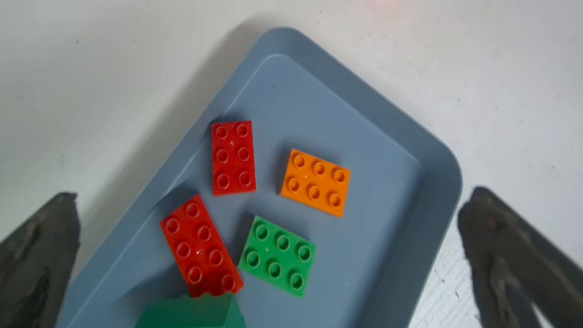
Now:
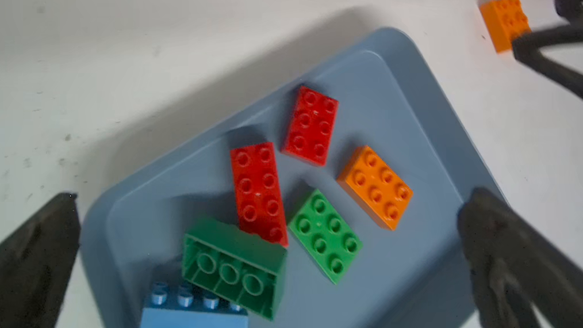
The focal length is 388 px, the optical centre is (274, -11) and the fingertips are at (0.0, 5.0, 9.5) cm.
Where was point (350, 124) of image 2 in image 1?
[274, 134]
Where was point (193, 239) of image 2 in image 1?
out of view
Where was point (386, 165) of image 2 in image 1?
[316, 157]
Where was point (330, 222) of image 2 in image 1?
[277, 242]
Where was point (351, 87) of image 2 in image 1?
[264, 99]
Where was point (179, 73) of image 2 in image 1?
[89, 173]
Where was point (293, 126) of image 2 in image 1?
[215, 167]
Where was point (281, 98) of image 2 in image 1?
[199, 144]
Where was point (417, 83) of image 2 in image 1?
[320, 65]
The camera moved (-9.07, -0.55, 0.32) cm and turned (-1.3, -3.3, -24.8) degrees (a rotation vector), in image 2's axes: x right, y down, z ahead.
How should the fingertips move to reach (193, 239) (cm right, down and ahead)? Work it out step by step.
In image 1: out of view, so can't triangulate
Estimated depth ≈ 25.1 cm
Right of the camera ≈ -5.2 cm
Down from the camera ≈ 15.2 cm
Offset = (right, down, depth) − fingertips = (-5.2, 15.2, 25.1) − (0.0, 5.0, 9.5) = (-5.2, 10.2, 15.6) cm
Is that point where the fingertips would close? no
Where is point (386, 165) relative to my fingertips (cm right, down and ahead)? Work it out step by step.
In image 1: (316, 157)
Lens distortion: small
Without the rotation = (316, 157) rotated by (1.3, 3.3, 24.8) degrees = (265, 154)
Disparity in x = 265 − 386 = -121 px
Pixels from centre = 265 − 274 = -9 px
Depth = (focal length × move right − pixels from centre × move ahead) / disparity = (388 × (-9.07) − (-9) × 0.32) / (-121) = (-3519.16 − (-2.88)) / (-121) = -3516.28 / (-121) = 29.1 cm
Right of the camera ≈ 8.4 cm
Down from the camera ≈ 12.4 cm
Offset = (right, down, depth) − fingertips = (8.4, 12.4, 29.1) − (0.0, 5.0, 9.5) = (8.4, 7.4, 19.6) cm
Is that point where the fingertips would close? no
